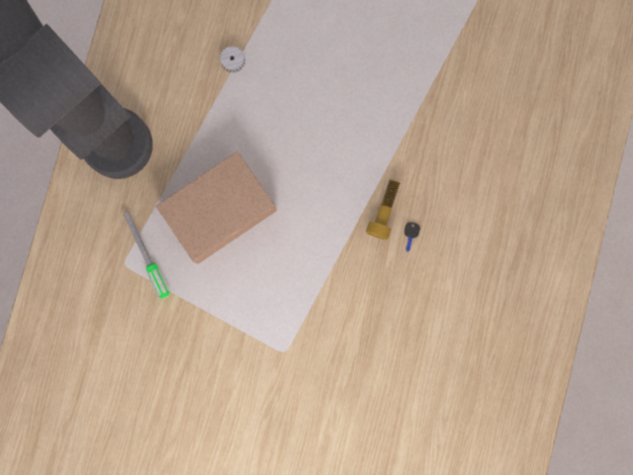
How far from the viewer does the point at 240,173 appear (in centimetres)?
111.5

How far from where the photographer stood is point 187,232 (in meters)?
1.109

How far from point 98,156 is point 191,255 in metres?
0.177

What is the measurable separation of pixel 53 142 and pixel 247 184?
3.271 feet

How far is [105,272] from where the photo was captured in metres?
1.157

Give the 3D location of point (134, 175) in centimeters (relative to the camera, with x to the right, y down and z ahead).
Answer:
(-23.8, -8.1, 116.9)

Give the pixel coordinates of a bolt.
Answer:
[384, 213]

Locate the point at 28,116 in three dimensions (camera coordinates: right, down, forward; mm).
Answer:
(-246, -103, 763)

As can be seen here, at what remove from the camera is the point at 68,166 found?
1.170 m

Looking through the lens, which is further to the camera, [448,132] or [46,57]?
[448,132]

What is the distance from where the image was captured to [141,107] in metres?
1.177

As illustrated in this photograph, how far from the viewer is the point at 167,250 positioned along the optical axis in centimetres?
116.0

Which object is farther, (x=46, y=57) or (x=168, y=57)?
(x=168, y=57)

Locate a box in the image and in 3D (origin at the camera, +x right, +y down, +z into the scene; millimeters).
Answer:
(217,208), at (-123, -36, 1111)

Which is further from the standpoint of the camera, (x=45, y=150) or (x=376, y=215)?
(x=45, y=150)

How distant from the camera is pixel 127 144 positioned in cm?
110.9

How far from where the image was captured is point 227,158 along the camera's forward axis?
43.98 inches

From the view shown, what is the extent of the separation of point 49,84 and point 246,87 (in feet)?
1.461

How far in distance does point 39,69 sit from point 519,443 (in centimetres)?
74.4
